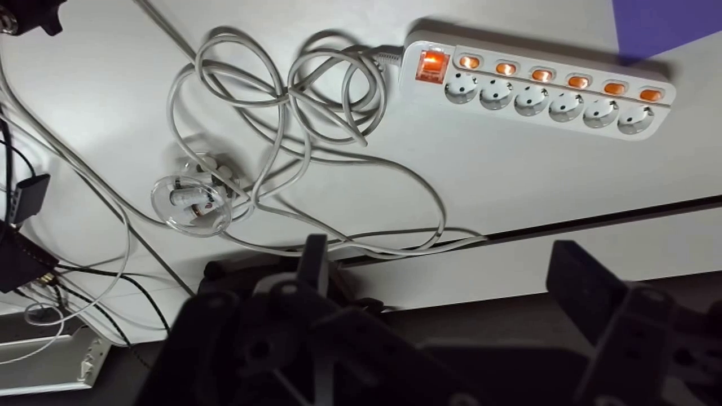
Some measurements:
Q: Is the separation between the spot at pixel [67, 182] and the camera under 160 cm?
A: Yes
Q: distance from camera to the spot at pixel [177, 119]? A rough figure will do.
A: ~60 cm
Q: depth from camera for the spot at pixel [277, 49]
A rough figure will do.
A: ~52 cm
Q: Next: the spot at pixel [237, 265] or the spot at pixel [660, 325], which is closer to the camera?
A: The spot at pixel [660, 325]
Q: Could you check which is nearer to the camera, the spot at pixel [608, 308] or the spot at pixel [477, 57]?
A: The spot at pixel [608, 308]
